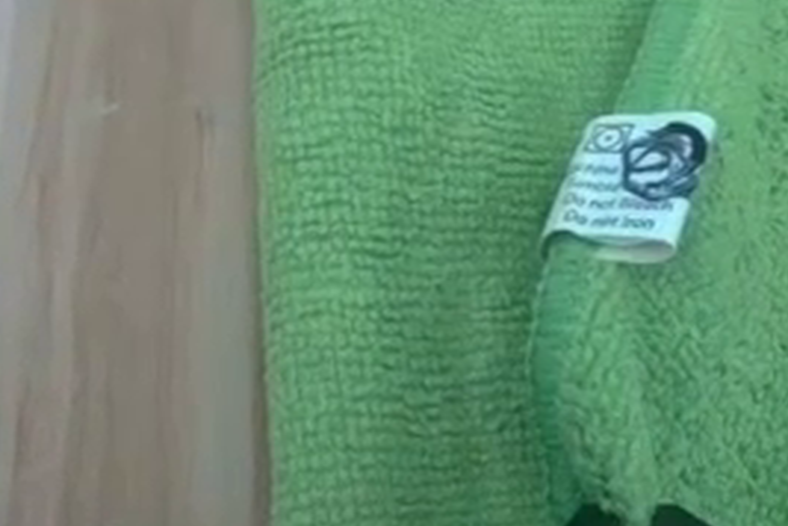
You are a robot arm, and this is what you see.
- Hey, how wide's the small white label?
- 1.7 cm
